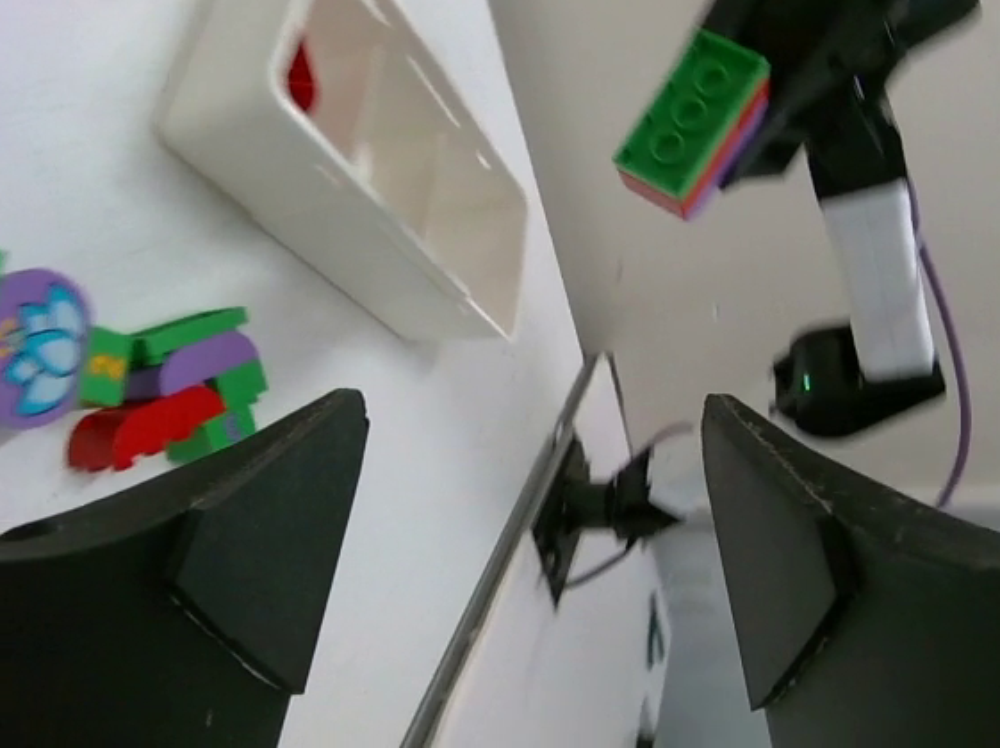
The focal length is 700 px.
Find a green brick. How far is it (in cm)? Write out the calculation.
Location: (669, 150)
Edge pixels: (648, 182), (738, 45)
Span in the image = √((738 − 648)² + (182 − 45)²) = 164 px
True span ≈ 6.4 cm
Distance from the camera = focal length × true span ÷ span in the image = 700 × 6.4 ÷ 164 = 27.3 cm
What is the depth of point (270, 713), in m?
0.10
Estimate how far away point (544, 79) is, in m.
0.94
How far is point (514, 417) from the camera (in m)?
0.76
